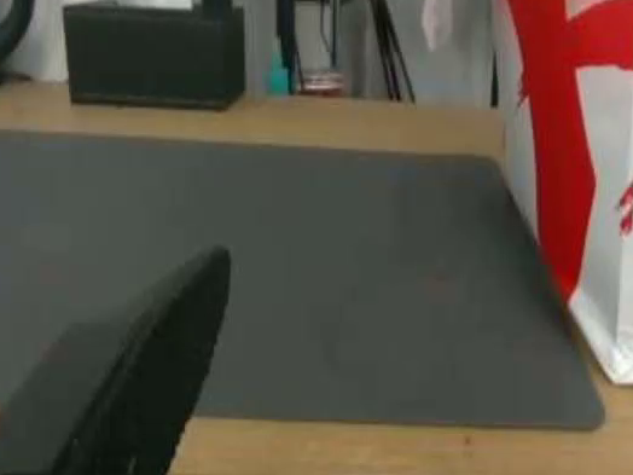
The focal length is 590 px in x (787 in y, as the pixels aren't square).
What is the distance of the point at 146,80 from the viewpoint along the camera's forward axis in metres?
0.813

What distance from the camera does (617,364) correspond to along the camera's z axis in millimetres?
297

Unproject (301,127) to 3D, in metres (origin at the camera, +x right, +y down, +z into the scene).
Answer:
(-0.016, -0.102, 0.745)

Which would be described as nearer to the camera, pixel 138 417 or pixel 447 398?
pixel 138 417

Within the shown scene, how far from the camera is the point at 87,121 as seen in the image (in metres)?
0.759

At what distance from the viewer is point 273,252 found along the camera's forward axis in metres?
0.450

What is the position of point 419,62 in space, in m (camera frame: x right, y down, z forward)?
(0.523, -0.660, 2.931)

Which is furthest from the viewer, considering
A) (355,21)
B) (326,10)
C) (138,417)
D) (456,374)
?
(355,21)

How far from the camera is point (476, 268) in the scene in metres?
0.419

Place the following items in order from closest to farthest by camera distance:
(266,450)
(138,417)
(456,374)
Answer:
(138,417), (266,450), (456,374)

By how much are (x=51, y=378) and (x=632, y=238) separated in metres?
0.275

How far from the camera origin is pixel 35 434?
0.079 meters

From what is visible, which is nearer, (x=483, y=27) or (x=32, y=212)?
(x=32, y=212)

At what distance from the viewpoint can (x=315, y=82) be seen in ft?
4.947

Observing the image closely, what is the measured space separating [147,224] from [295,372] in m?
0.216

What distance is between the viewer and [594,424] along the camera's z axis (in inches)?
10.87

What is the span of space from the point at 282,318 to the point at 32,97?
63.6 centimetres

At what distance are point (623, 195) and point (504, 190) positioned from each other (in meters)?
0.280

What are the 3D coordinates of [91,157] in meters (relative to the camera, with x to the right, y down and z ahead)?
(-0.220, -0.061, 0.637)

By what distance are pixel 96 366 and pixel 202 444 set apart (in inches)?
8.00

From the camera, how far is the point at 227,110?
2.696ft

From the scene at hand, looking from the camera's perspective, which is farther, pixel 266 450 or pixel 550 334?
pixel 550 334

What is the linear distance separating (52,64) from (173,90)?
0.814 ft
